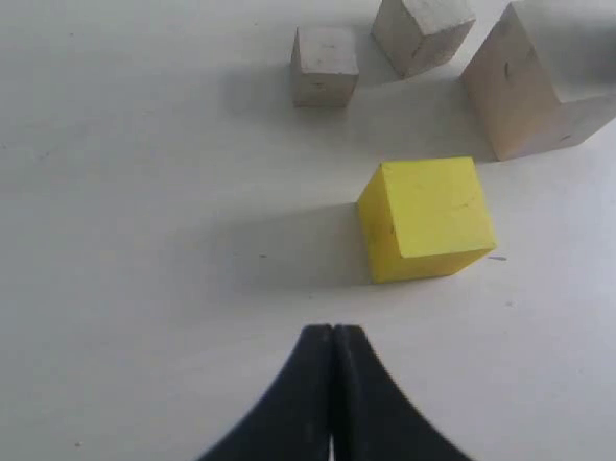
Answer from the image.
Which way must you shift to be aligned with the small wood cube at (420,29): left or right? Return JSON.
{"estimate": "right"}
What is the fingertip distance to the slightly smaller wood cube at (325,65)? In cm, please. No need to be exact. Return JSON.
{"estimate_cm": 27}
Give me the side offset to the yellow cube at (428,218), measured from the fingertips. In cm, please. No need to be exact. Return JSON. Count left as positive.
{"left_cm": -5}
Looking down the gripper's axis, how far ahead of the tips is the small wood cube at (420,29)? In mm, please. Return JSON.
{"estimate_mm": 284}
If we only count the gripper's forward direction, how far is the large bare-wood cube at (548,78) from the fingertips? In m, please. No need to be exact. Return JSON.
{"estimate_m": 0.24}
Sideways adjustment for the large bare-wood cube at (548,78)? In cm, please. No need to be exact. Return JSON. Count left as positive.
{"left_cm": -13}
